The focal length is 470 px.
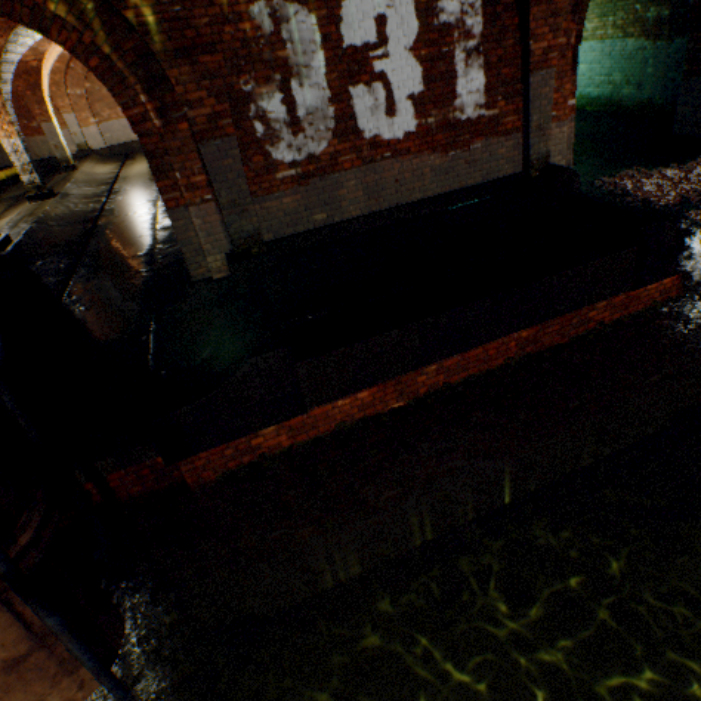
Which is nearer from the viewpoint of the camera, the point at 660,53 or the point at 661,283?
the point at 661,283

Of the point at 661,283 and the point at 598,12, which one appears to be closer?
the point at 661,283

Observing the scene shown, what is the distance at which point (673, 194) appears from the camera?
8.12 m

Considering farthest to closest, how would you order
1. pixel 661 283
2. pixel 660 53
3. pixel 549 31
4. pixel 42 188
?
pixel 42 188 → pixel 660 53 → pixel 661 283 → pixel 549 31

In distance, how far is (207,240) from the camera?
6646 millimetres

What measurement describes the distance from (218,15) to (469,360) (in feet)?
16.9

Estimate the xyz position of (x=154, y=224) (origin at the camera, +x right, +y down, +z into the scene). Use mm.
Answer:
(-4975, -3287, 12126)

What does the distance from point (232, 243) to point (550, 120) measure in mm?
5451

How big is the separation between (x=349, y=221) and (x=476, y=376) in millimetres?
3013

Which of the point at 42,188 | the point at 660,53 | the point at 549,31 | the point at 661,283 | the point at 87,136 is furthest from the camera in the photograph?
the point at 87,136

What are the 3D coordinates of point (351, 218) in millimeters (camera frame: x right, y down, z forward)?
(22, -2098, 7250)

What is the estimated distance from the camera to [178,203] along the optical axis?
6.43 metres

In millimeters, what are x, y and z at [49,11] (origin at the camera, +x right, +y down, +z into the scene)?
(-3247, -3689, 4995)

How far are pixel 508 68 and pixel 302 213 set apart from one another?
3.89m

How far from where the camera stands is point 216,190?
20.5ft

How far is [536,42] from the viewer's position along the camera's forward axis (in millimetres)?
6507

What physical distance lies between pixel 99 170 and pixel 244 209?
16.4m

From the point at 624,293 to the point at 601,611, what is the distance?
194 inches

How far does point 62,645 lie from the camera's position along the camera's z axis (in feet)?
12.9

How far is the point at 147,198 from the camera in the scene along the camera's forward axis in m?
14.6

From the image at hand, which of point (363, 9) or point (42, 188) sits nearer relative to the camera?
point (363, 9)

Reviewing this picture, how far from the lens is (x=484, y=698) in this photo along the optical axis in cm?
698

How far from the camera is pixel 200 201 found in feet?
20.9
